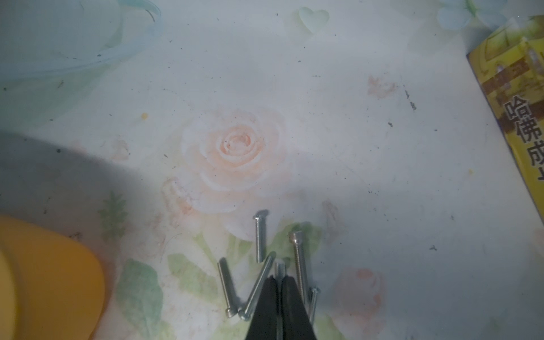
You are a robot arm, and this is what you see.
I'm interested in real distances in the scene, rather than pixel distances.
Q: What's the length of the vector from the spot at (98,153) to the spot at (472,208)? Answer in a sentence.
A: Taking depth into account, the spot at (98,153) and the spot at (472,208) are 13.0 inches apart.
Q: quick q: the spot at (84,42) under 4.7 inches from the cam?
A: Nope.
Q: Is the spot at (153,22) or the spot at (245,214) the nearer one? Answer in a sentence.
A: From the camera's viewpoint, the closer of the spot at (153,22) and the spot at (245,214) is the spot at (245,214).
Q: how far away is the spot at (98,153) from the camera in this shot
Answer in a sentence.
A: The spot at (98,153) has a depth from the camera of 6.5 inches.
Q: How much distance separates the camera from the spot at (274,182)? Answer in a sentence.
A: The estimated depth of the spot at (274,182) from the camera is 6.5 inches.
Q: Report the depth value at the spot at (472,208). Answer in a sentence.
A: The distance between the camera and the spot at (472,208) comes out to 6.6 inches.
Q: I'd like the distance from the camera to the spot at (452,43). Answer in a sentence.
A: The distance between the lens and the spot at (452,43) is 8.4 inches.
